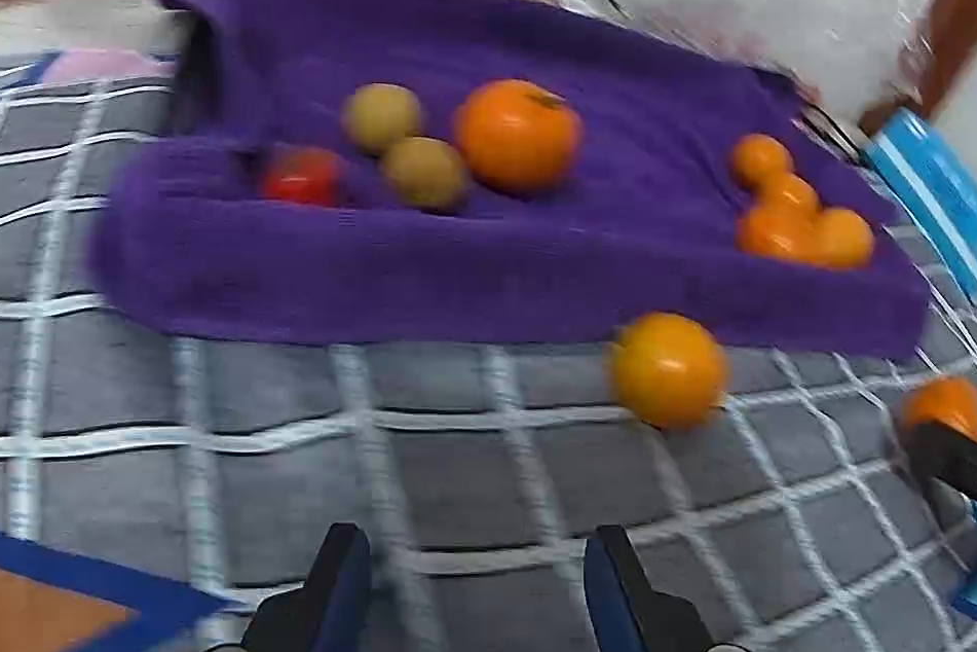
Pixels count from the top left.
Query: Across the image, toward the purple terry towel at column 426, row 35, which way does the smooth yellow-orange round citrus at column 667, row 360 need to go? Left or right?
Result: left
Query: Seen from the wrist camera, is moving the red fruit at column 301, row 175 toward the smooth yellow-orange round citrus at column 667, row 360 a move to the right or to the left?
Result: right
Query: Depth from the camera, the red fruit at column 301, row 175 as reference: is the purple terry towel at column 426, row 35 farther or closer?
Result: farther
